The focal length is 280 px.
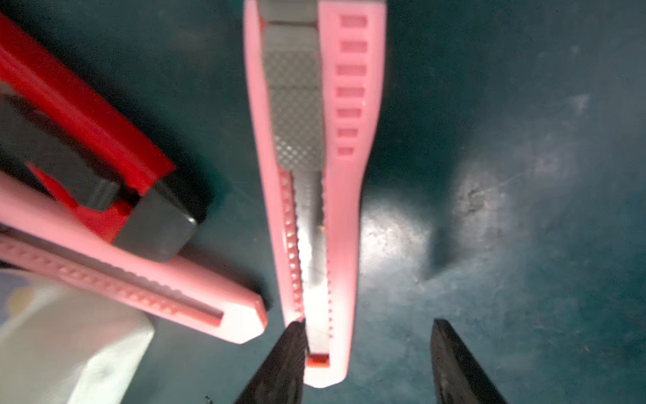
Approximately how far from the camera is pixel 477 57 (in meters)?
0.071

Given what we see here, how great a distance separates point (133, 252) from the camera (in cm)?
11.0

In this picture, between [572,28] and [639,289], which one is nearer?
[572,28]

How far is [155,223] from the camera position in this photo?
0.102 metres

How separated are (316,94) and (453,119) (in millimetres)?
42

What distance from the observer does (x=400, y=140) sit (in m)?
0.086

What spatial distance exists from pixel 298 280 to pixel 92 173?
68 millimetres

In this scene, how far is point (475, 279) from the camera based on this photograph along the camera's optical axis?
0.343ft

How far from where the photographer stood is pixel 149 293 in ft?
0.408

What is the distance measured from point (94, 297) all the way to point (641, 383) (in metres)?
0.232

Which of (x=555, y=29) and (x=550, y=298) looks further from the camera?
(x=550, y=298)

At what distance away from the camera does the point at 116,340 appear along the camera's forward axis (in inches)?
5.06

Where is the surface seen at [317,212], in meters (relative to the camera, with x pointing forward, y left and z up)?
(0.091, 0.001, -0.003)

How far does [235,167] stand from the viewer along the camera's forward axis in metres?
0.103

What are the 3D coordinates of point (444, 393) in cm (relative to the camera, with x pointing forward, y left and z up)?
(7.9, -3.4, -4.9)

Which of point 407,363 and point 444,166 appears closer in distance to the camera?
point 444,166

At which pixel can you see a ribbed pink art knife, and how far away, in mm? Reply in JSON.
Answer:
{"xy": [347, 103], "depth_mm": 70}
